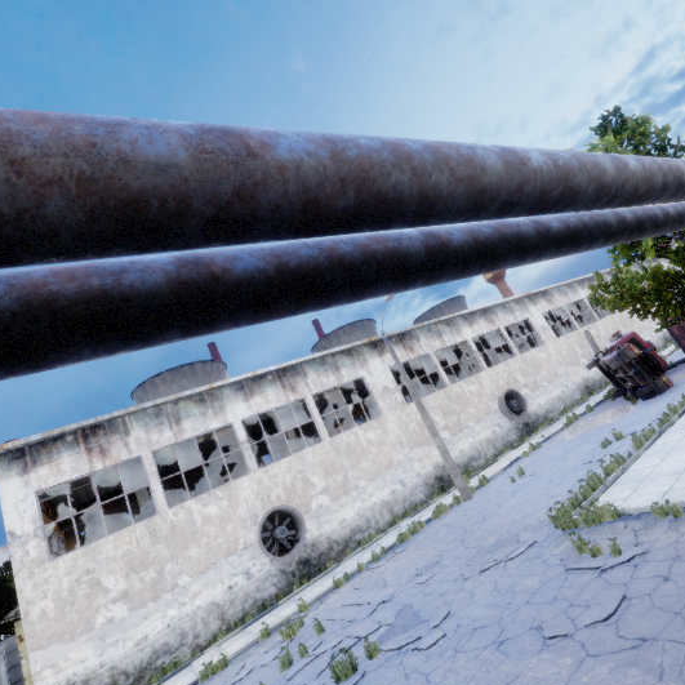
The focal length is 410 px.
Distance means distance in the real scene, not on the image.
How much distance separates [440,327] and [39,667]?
2573cm

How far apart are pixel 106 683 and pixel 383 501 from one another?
12.9 m

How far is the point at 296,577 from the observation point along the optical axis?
19.1 metres

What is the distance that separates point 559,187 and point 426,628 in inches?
365

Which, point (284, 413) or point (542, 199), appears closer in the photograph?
point (542, 199)

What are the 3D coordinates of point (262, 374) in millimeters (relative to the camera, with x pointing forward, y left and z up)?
(22596, 4242, -1659)

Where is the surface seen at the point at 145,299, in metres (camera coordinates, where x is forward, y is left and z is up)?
(2.48, 1.15, 0.26)

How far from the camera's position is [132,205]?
164 centimetres

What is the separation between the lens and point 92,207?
157 cm

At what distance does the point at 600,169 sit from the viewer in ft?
12.1

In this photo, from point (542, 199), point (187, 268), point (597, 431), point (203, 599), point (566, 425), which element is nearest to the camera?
point (187, 268)

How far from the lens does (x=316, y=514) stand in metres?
20.6

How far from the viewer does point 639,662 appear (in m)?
5.17

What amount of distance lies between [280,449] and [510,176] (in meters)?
39.4

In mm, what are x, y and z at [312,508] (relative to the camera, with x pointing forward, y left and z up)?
(20661, 1382, -8012)

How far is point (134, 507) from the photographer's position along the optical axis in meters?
31.1

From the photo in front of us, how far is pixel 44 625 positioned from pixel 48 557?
2.10 metres

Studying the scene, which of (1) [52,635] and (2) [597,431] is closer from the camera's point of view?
(1) [52,635]

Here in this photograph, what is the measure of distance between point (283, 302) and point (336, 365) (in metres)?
21.8

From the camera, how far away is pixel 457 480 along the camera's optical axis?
63.1ft

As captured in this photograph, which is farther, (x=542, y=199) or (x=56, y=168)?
(x=542, y=199)

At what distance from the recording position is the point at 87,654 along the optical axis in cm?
1553

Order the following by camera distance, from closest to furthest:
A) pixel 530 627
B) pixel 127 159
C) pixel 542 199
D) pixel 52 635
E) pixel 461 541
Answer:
pixel 127 159 → pixel 542 199 → pixel 530 627 → pixel 461 541 → pixel 52 635
